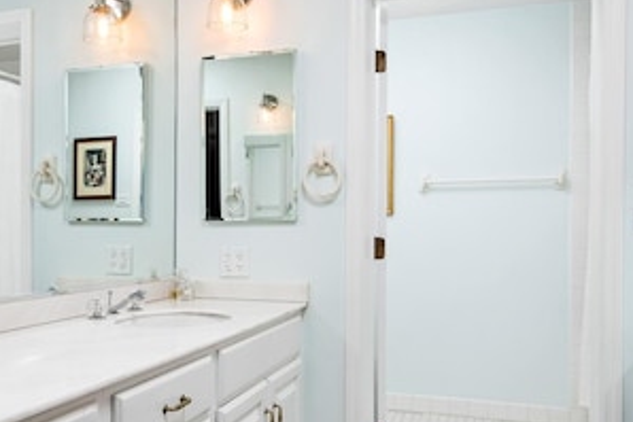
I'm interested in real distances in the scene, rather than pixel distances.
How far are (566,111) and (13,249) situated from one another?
3.08 m

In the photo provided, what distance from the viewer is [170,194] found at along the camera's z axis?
2.43 metres

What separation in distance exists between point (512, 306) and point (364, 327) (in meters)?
1.74

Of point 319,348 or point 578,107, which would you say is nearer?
point 319,348

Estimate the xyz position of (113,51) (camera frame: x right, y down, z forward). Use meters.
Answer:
(-0.72, -0.56, 2.19)

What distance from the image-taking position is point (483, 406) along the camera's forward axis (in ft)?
12.0

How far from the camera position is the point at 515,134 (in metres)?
3.72

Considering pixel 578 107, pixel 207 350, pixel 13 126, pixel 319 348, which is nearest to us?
pixel 207 350

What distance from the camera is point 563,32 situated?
3687 mm

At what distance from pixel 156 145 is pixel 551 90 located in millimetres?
2394

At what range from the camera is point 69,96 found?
1999 millimetres

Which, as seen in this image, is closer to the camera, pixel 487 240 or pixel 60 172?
pixel 60 172

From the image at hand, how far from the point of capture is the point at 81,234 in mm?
1992

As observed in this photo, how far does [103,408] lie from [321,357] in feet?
4.06

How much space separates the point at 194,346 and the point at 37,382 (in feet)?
1.39

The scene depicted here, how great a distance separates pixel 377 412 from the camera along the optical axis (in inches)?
94.6

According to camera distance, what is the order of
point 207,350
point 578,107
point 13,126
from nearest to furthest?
point 207,350 → point 13,126 → point 578,107

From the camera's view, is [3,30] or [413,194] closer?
[3,30]

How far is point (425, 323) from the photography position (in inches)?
150

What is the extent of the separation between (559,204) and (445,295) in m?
0.84

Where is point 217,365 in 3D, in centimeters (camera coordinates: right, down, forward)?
(-26, 40, 154)

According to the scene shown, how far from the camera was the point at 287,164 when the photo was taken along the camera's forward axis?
231 centimetres

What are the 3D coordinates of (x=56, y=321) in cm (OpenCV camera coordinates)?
(-79, 34, 180)
